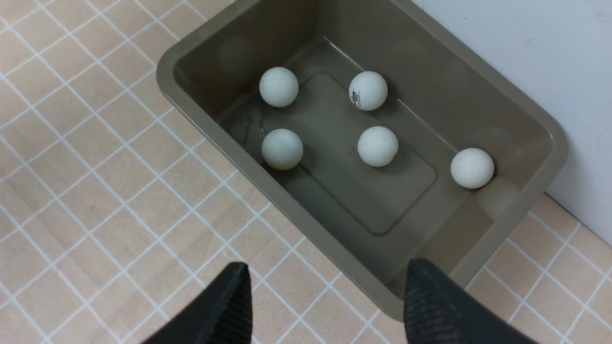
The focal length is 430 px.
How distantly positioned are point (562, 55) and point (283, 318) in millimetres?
318

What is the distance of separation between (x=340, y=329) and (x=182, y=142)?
238mm

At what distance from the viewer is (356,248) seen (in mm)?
414

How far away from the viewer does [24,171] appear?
412 millimetres

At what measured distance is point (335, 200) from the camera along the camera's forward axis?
430 millimetres

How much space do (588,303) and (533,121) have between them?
0.626ft

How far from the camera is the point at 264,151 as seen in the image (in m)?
0.42

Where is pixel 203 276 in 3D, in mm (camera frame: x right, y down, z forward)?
(-101, 88, 393)

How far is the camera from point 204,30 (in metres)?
0.38

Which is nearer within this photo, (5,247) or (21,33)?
(5,247)

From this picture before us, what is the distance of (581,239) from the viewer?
0.44 m

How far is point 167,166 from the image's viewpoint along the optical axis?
428 millimetres

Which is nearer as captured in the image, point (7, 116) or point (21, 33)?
point (7, 116)

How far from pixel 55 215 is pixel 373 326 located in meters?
0.31

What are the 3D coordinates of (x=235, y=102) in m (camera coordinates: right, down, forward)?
(-0.084, -0.082, 0.457)

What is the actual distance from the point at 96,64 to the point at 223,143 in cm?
21.9

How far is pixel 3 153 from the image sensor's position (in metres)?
0.42

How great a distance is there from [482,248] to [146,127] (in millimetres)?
334

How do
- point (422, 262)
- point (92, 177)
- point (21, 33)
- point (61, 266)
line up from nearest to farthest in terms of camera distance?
point (422, 262) → point (61, 266) → point (92, 177) → point (21, 33)

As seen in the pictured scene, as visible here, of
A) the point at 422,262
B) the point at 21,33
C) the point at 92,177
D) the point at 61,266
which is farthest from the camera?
the point at 21,33

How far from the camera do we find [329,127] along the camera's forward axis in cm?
45.7

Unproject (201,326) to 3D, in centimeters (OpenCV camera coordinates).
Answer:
(-2.2, 2.8, 8.3)

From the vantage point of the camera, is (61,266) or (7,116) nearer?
(61,266)
